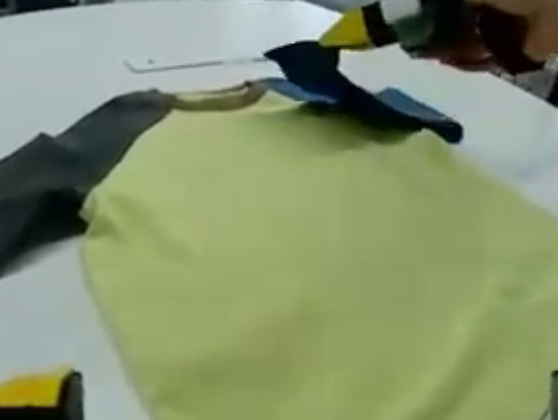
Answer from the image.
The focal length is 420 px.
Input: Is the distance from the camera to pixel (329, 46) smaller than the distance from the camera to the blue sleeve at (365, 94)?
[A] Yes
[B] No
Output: A
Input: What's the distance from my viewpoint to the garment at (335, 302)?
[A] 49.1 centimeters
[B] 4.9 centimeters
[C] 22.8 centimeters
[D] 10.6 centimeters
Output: C
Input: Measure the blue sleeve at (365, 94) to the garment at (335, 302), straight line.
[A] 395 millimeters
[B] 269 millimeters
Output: B
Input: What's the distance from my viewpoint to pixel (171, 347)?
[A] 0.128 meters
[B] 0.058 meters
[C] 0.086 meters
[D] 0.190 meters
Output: D
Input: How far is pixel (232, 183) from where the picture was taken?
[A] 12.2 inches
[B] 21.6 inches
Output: A
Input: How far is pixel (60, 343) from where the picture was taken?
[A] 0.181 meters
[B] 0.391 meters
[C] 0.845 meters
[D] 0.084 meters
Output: A
